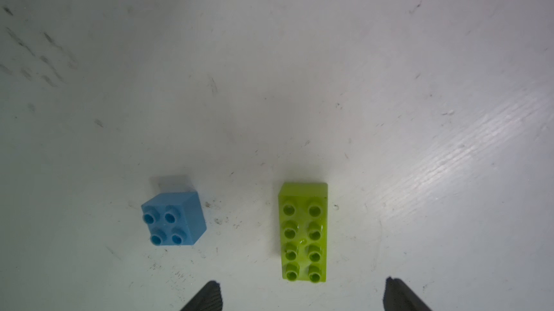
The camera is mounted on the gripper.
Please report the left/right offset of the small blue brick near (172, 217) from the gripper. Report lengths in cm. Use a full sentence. Relative to the jaws, the side-to-side position of the small blue brick near (172, 217) is 9.2 cm left.
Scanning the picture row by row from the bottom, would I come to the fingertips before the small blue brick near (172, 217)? Yes.
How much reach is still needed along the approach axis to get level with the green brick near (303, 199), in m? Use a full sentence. Looking down the gripper's axis, the fingertips are behind the green brick near (303, 199) by 0.049 m.
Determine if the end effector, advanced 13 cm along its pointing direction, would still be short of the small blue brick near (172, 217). no
